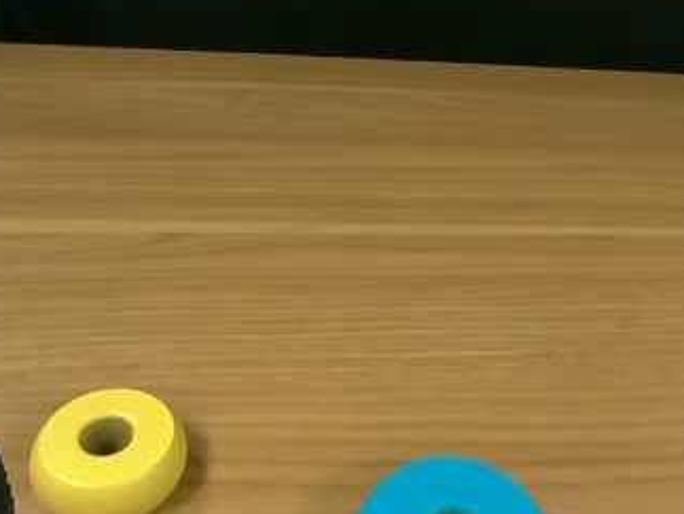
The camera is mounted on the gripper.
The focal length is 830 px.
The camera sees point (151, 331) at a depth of 13.9 inches.
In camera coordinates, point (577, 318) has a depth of 14.8 inches.
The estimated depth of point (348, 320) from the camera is 14.5 inches.
